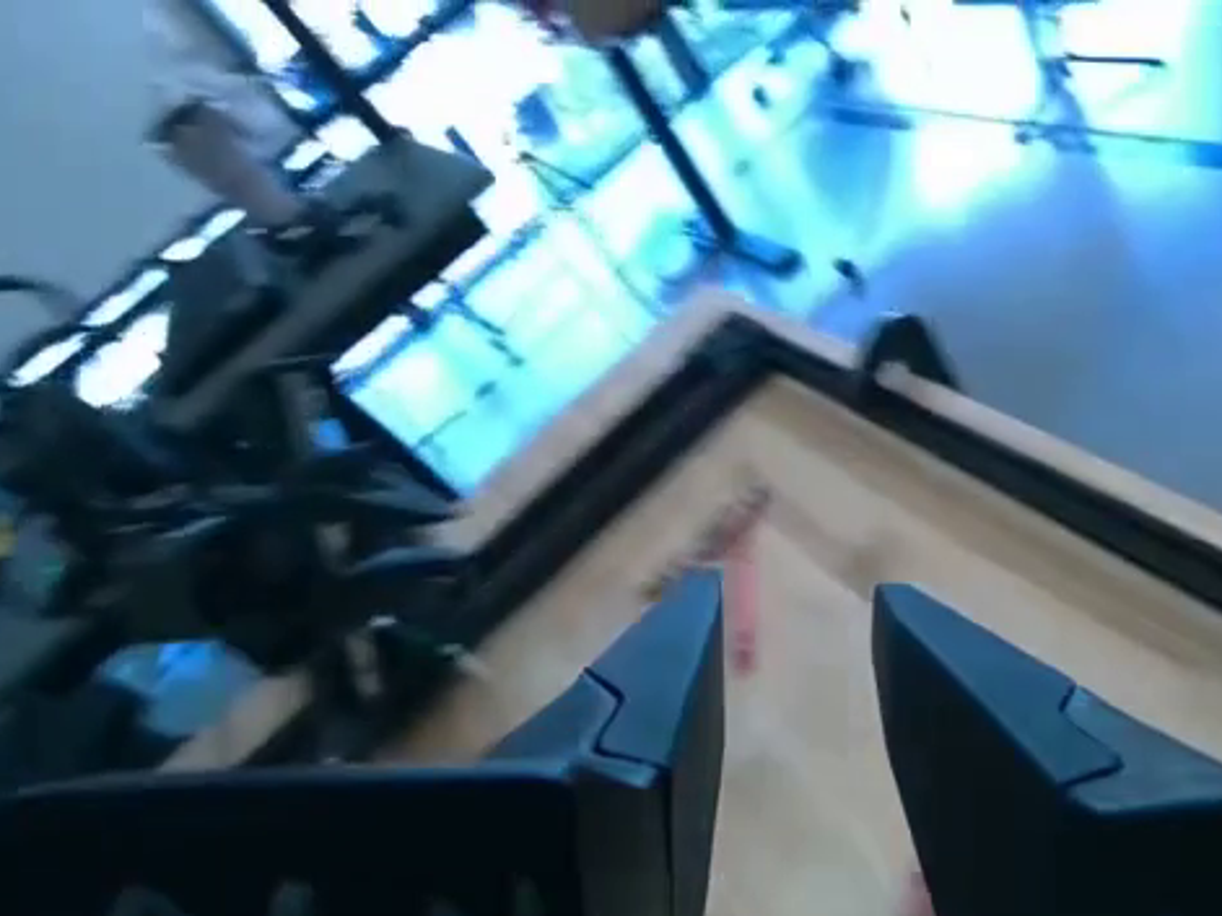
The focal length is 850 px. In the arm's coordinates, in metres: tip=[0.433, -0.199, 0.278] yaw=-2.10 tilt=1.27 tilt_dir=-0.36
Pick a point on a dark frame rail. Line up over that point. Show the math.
Dark frame rail: at (1114, 520)
Spot straight below the gripper: below the image
Error right in the image ≈ 0.053 m
Error up in the image ≈ 0.228 m
Image right, in the arm's axes = (cos(yaw), sin(yaw)) = (cos(-2.10), sin(-2.10)) = (-0.505, -0.863)
Image up, in the arm's axes = (-sin(yaw), cos(yaw)) = (0.863, -0.505)
Move = error right × image right + error up × image up = 0.053 × (-0.505, -0.863) + 0.228 × (0.863, -0.505) = (0.170, -0.161) m
New position = tip + move = (0.433, -0.199) + (0.170, -0.161) = (0.603, -0.360) m
Distance to move = √(0.170² + (-0.161)²) = 0.234 m
Lined up already (within 0.02 m)? 0.234 ≥ 0.02, so no
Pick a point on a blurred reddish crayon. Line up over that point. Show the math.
Blurred reddish crayon: at (730, 541)
Spot straight below the gripper: below the image
Error right in the image ≈ -0.165 m
Error up in the image ≈ 0.318 m
Image right, in the arm's axes = (cos(yaw), sin(yaw)) = (cos(-2.10), sin(-2.10)) = (-0.505, -0.863)
Image up, in the arm's axes = (-sin(yaw), cos(yaw)) = (0.863, -0.505)
Move = error right × image right + error up × image up = -0.165 × (-0.505, -0.863) + 0.318 × (0.863, -0.505) = (0.358, -0.018) m
New position = tip + move = (0.433, -0.199) + (0.358, -0.018) = (0.791, -0.217) m
Distance to move = √(0.358² + (-0.018)²) = 0.358 m
Lined up already (within 0.02 m)? 0.358 ≥ 0.02, so no
